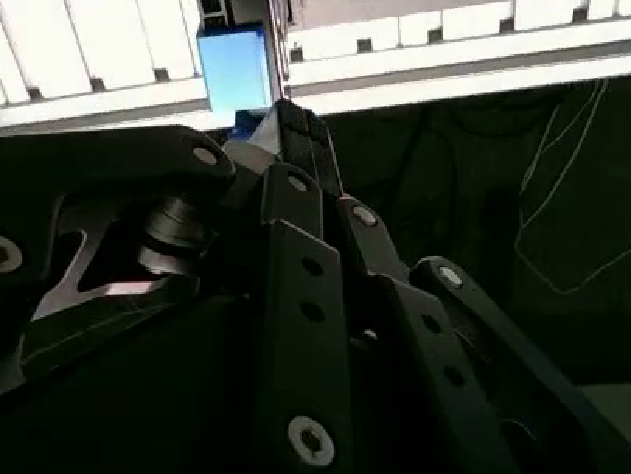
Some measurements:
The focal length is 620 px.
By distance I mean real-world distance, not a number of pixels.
### How much distance lies between the spot at pixel (463, 435) and the spot at pixel (297, 67), point to point?
~30.5 centimeters

### How much distance lies between the spot at pixel (406, 173) and the spot at pixel (496, 52), point to point?
~104.6 centimeters

### How much distance lies between the spot at pixel (146, 428) and the spot at pixel (557, 33), point to point?
~35.3 centimeters

### Of the two, the spot at pixel (460, 463) and the spot at pixel (557, 33), which is closest to the camera?
That would be the spot at pixel (460, 463).

### The spot at pixel (297, 67): more than 60 centimeters from the lens or not? Answer yes or no.
no

### Which of the spot at pixel (463, 435) or the spot at pixel (496, 52) is the shorter distance from the camera?
The nearer one is the spot at pixel (463, 435).

### Which one is farther, camera-wise: the spot at pixel (406, 173) or the spot at pixel (146, 428)?
The spot at pixel (406, 173) sits farther back.

